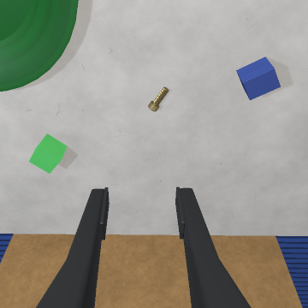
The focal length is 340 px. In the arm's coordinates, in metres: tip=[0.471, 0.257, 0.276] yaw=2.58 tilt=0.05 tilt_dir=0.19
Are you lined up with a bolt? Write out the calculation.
Bolt: at (158, 100)
Spot straight below the gripper: (150, 26)
Error right in the picture ≈ 0.011 m
Error up in the picture ≈ -0.082 m
Picture right, in the arm's axes = (cos(yaw), sin(yaw)) = (cos(2.58), sin(2.58)) = (-0.846, 0.533)
Picture up, in the arm's axes = (-sin(yaw), cos(yaw)) = (-0.533, -0.846)
Move = error right · picture right + error up · picture up = 0.011 · (-0.846, 0.533) + (-0.082) · (-0.533, -0.846) = (0.034, 0.075) m
Goal = tip + move = (0.471, 0.257) + (0.034, 0.075) = (0.505, 0.332) m
Distance to move = √(0.034² + 0.075²) = 0.082 m
Lined up (within 0.02 m)? 0.082 ≥ 0.02, so no
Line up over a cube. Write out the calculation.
Cube: at (48, 153)
Spot straight below the gripper: (150, 26)
Error right in the picture ≈ -0.125 m
Error up in the picture ≈ -0.147 m
Picture right, in the arm's axes = (cos(yaw), sin(yaw)) = (cos(2.58), sin(2.58)) = (-0.846, 0.533)
Picture up, in the arm's axes = (-sin(yaw), cos(yaw)) = (-0.533, -0.846)
Move = error right · picture right + error up · picture up = -0.125 · (-0.846, 0.533) + (-0.147) · (-0.533, -0.846) = (0.184, 0.058) m
Goal = tip + move = (0.471, 0.257) + (0.184, 0.058) = (0.655, 0.315) m
Distance to move = √(0.184² + 0.058²) = 0.193 m
Lined up already (within 0.02 m)? 0.193 ≥ 0.02, so no
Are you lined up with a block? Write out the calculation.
Block: at (258, 78)
Spot straight below the gripper: (150, 26)
Error right in the picture ≈ 0.115 m
Error up in the picture ≈ -0.042 m
Picture right, in the arm's axes = (cos(yaw), sin(yaw)) = (cos(2.58), sin(2.58)) = (-0.846, 0.533)
Picture up, in the arm's axes = (-sin(yaw), cos(yaw)) = (-0.533, -0.846)
Move = error right · picture right + error up · picture up = 0.115 · (-0.846, 0.533) + (-0.042) · (-0.533, -0.846) = (-0.075, 0.097) m
Goal = tip + move = (0.471, 0.257) + (-0.075, 0.097) = (0.396, 0.354) m
Distance to move = √((-0.075)² + 0.097²) = 0.123 m
Lined up (within 0.02 m)? 0.123 ≥ 0.02, so no
